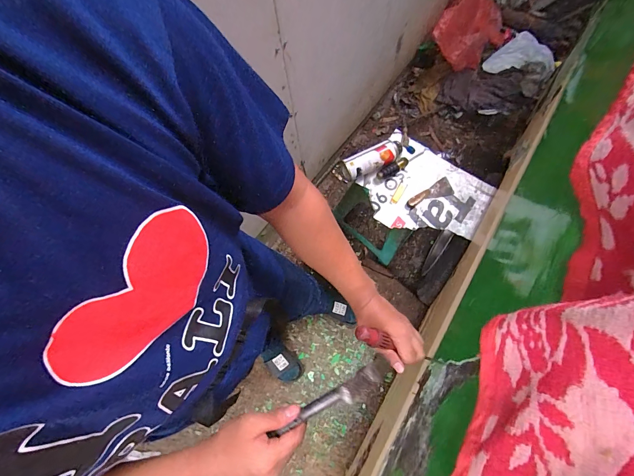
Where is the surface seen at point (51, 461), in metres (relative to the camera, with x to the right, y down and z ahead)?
(-0.177, 0.149, 0.211)

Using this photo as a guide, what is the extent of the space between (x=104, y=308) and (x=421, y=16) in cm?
148.8

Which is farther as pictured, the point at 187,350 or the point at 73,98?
the point at 187,350

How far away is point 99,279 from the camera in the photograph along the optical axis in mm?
194

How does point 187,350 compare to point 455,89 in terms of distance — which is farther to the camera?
point 455,89

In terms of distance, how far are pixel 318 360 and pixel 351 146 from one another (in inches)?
37.77

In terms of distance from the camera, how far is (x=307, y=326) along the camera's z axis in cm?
130.2

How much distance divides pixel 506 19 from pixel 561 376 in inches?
68.58

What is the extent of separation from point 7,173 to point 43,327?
3.39 inches

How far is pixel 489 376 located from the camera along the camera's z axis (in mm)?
337

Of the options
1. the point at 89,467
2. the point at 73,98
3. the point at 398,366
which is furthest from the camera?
the point at 398,366

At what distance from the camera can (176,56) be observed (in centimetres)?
20.4

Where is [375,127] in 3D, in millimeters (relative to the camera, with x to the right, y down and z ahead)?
(278, -524, 1506)

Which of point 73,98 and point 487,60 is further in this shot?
point 487,60

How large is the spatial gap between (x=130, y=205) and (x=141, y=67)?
0.082 metres

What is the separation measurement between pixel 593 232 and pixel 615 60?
112.7 centimetres

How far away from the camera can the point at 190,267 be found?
266 millimetres

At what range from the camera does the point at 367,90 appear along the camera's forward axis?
1.237 meters

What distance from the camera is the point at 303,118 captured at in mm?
1004

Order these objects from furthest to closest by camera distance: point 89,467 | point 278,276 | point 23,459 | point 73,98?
point 278,276 > point 89,467 > point 23,459 > point 73,98

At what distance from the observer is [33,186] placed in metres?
0.154

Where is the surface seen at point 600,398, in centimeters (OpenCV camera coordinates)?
(20.1, 11.4, 22.5)

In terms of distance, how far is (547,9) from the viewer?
1355 millimetres
